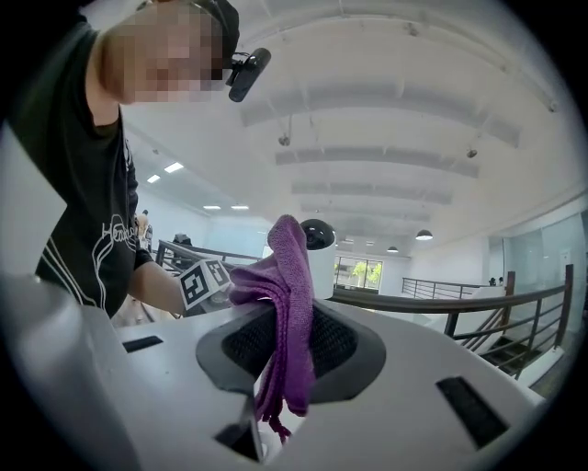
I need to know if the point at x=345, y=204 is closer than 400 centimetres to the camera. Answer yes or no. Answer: No
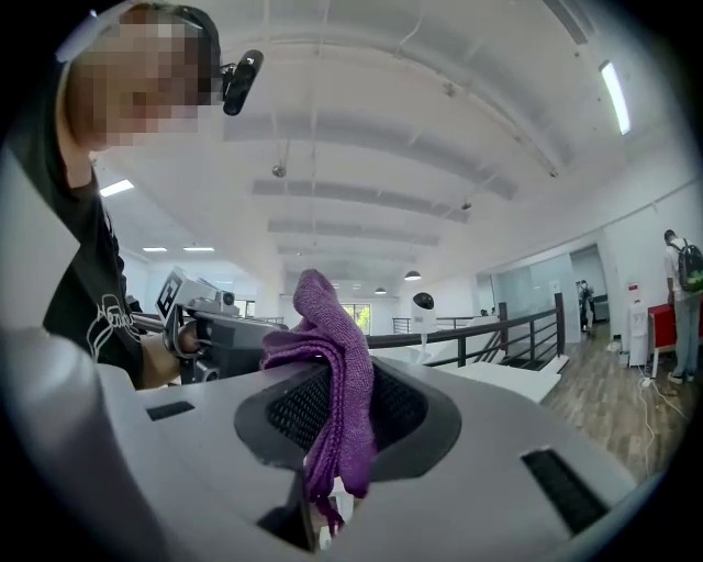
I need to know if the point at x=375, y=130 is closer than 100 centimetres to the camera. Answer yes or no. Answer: No
